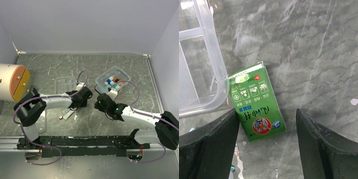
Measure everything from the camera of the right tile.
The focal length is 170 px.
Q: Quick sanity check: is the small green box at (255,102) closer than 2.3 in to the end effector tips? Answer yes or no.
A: Yes.
